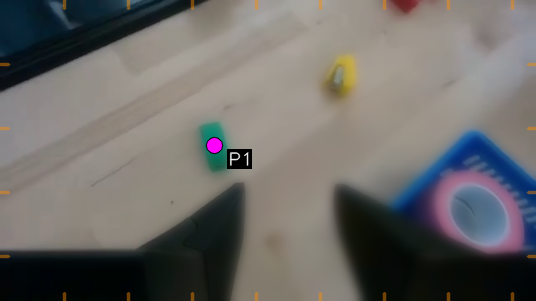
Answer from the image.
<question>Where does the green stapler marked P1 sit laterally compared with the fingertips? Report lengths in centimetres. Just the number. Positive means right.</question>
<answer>-5.1</answer>
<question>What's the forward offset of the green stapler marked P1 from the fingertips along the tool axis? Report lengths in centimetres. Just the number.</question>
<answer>10.3</answer>
